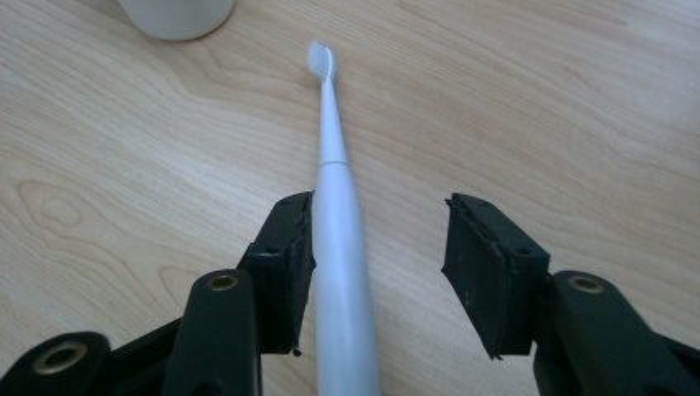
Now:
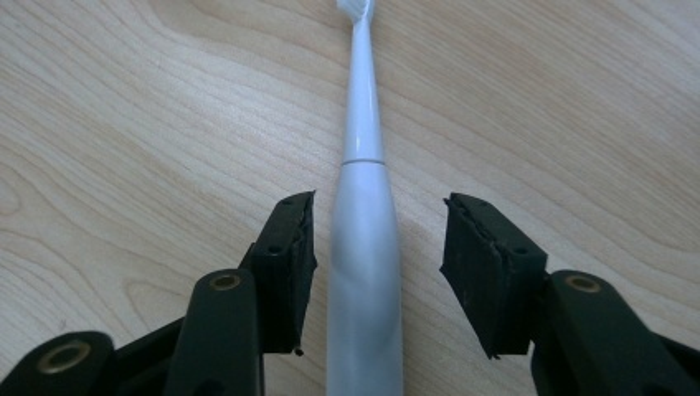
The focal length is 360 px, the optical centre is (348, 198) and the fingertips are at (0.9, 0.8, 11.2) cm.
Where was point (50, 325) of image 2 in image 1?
[100, 306]
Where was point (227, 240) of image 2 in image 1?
[238, 233]
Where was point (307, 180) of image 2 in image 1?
[298, 188]
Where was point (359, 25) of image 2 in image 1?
[325, 83]
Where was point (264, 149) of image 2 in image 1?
[262, 167]
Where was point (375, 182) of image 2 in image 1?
[342, 181]
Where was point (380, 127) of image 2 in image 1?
[344, 145]
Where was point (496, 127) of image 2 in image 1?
[428, 143]
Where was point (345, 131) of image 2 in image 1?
[321, 149]
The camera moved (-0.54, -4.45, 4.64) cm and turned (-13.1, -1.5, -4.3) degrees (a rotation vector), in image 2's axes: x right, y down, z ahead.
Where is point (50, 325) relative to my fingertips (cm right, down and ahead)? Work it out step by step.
In image 1: (100, 306)
Lens distortion: small
Corrected for the turn = (100, 306) rotated by (13.1, 1.5, 4.3) degrees = (118, 202)
Parallax in y = 202 − 325 = -123 px
Pixels from centre = 202 − 198 = 4 px
Depth = (focal length × move down − pixels from centre × move ahead) / parallax = (360 × (-4.45) − 4 × 4.64) / (-123) = (-1602 − 18.56) / (-123) = -1620.56 / (-123) = 13.2 cm
Right of the camera ≈ -11.1 cm
Down from the camera ≈ 4.7 cm
Offset = (right, down, depth) − fingertips = (-11.1, 4.7, 13.2) − (0.9, 0.8, 11.2) = (-12.0, 3.9, 2.0) cm
Between the fingers? no
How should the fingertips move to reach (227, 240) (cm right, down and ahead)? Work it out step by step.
In image 1: (238, 233)
Lens distortion: small
Corrected for the turn = (238, 233) rotated by (13.1, 1.5, 4.3) degrees = (248, 142)
Parallax in y = 142 − 240 = -98 px
Pixels from centre = 142 − 198 = -56 px
Depth = (focal length × move down − pixels from centre × move ahead) / parallax = (360 × (-4.45) − (-56) × 4.64) / (-98) = (-1602 − (-259.84)) / (-98) = -1342.16 / (-98) = 13.7 cm
Right of the camera = (x − centre x) × depth / focal length = (227 − 348) × 13.7 / 360 = -4.6 cm
Down from the camera = (y − centre y) × depth / focal length = (240 − 198) × 13.7 / 360 = 1.6 cm
Offset = (right, down, depth) − fingertips = (-4.6, 1.6, 13.7) − (0.9, 0.8, 11.2) = (-5.5, 0.8, 2.5) cm
Between the fingers? no
